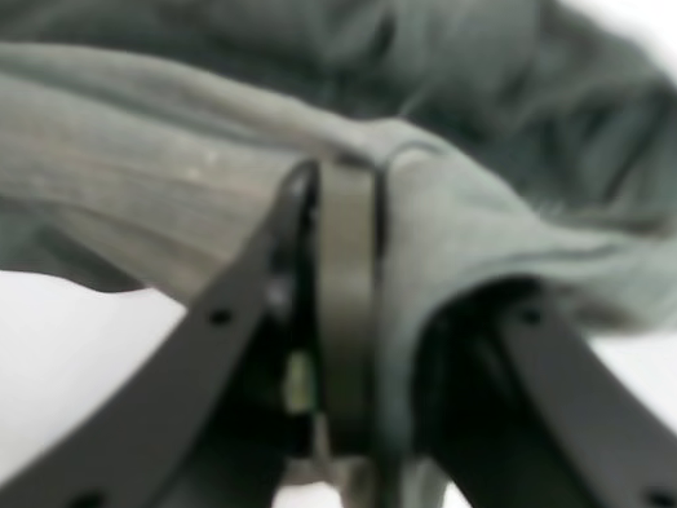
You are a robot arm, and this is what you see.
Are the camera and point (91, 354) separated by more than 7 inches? yes
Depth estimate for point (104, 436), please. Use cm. 6.6 centimeters or so.
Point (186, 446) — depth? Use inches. That's 2.5 inches.
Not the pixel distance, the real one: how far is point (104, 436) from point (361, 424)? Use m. Approximately 0.042 meters.
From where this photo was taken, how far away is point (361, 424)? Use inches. I'd estimate 3.9 inches.
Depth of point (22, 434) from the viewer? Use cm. Somewhere near 33.9 centimeters.
